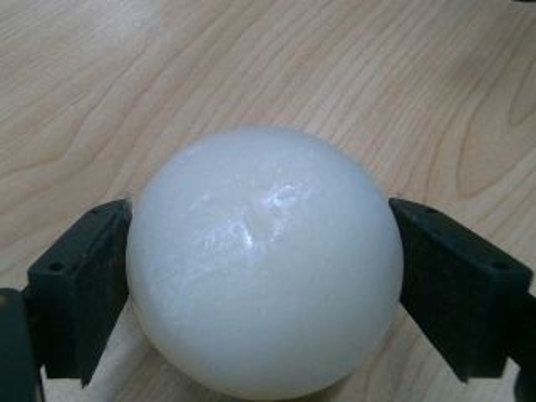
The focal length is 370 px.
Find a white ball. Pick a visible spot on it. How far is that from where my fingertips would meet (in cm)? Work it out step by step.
Where the fingertips would meet: pixel (252, 225), depth ≈ 11.4 cm
White ball: pixel (267, 257), depth ≈ 6.7 cm
Ahead = object depth - fingertip depth = 6.7 - 11.4 = -4.7 cm
Right of the fingertips ≈ -0.1 cm
Down from the fingertips ≈ 0.3 cm
Straight-line distance = √(ahead² + right² + down²) = √((-4.7)² + (-0.1)² + 0.3²) = 4.7 cm
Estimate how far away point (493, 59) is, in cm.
14.6
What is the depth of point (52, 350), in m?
0.067
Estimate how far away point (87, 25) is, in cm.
15.9
